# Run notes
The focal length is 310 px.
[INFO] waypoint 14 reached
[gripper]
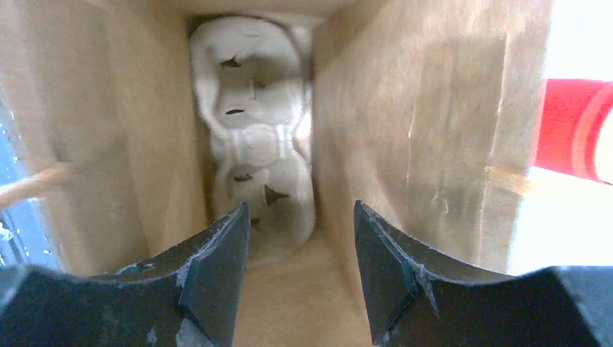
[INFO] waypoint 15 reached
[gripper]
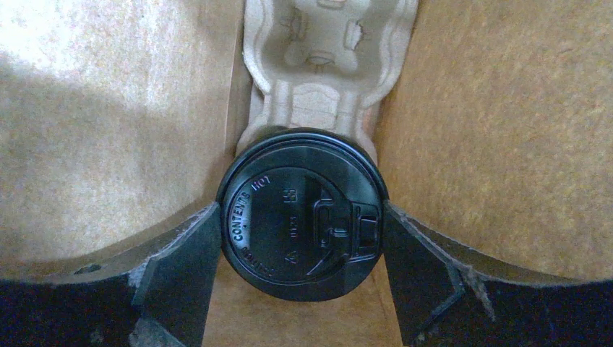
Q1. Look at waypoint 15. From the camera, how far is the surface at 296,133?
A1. approx. 5.4 inches

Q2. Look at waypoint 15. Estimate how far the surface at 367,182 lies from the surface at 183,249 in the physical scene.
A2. approx. 3.2 inches

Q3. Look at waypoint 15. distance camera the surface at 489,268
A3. approx. 2.9 inches

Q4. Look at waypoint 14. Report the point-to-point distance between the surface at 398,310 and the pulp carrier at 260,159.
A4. approx. 8.9 inches

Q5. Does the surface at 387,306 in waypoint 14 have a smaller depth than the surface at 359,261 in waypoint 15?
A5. yes

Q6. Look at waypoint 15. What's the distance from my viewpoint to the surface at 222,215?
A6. approx. 5.3 inches

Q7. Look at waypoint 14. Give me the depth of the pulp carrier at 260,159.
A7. approx. 11.5 inches

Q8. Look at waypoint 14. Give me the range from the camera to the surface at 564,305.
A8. approx. 1.3 inches

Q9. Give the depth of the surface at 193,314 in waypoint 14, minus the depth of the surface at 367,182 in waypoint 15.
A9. -2.5 inches

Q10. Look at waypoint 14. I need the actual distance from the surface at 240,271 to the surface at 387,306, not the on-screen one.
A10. approx. 2.5 inches

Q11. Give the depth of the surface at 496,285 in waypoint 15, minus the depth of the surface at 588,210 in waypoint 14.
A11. -18.7 inches

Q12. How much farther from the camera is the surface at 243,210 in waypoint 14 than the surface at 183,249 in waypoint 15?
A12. 1.6 inches

